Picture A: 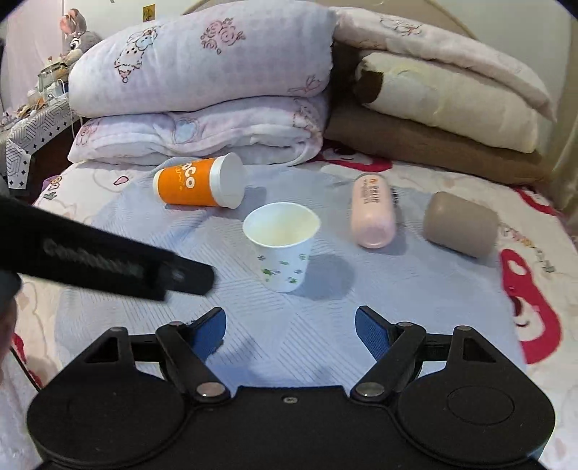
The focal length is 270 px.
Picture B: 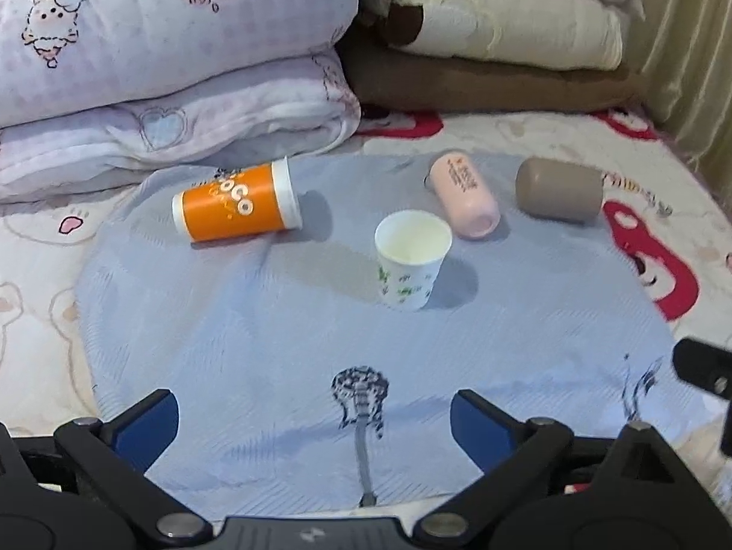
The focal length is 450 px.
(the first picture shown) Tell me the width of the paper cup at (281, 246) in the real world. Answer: 6.6 cm
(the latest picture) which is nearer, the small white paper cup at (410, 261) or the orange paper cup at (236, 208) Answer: the small white paper cup
